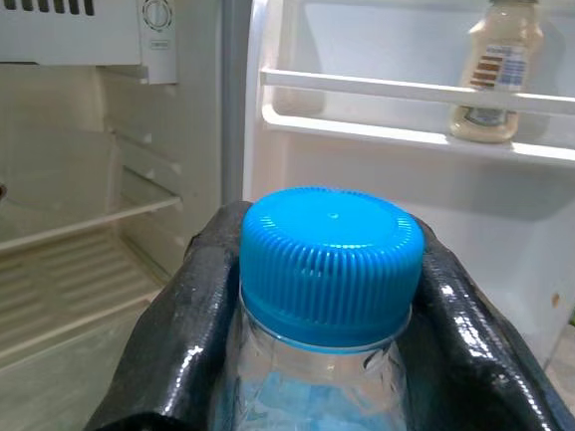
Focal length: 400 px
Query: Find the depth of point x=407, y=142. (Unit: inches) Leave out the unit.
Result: 14.9
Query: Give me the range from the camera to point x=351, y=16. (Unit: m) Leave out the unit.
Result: 0.397
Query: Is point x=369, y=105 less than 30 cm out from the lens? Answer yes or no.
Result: no
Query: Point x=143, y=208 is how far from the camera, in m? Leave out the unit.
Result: 0.604
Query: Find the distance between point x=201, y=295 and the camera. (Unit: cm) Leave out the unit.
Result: 6.2
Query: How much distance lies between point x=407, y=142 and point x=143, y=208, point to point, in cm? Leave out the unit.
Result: 40.7
